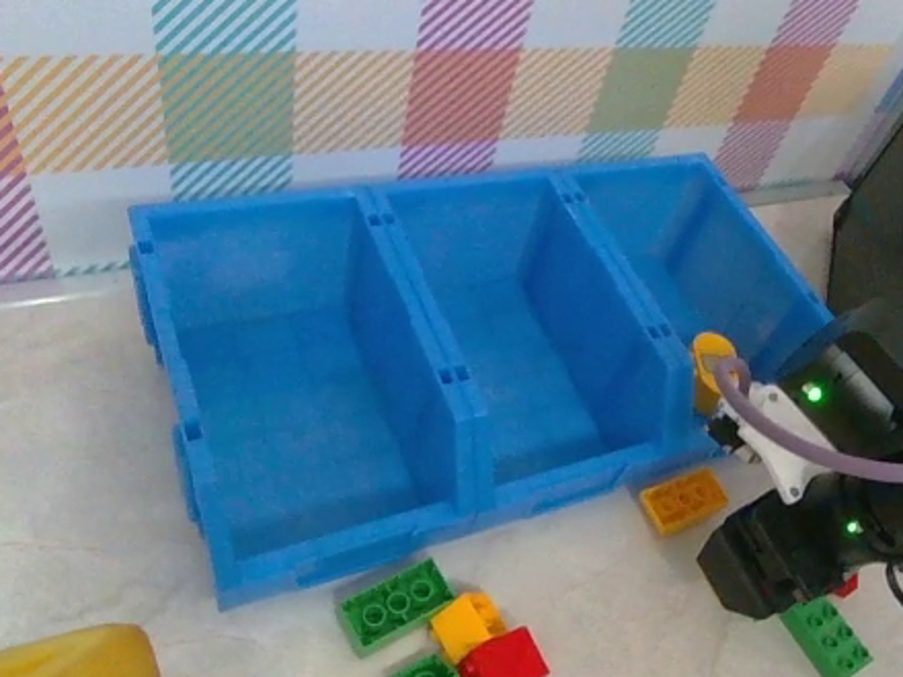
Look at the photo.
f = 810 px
(1) Placing ten identical items end to end, which would make the shorter row: ten of the blue tray located at (411, 364) or the small green lego located at (374, 616)?
Solution: the small green lego
(2) Which would be harder to squeeze onto a nearly full shelf, the blue tray located at (411, 364) or the small green lego located at (374, 616)?
Solution: the blue tray
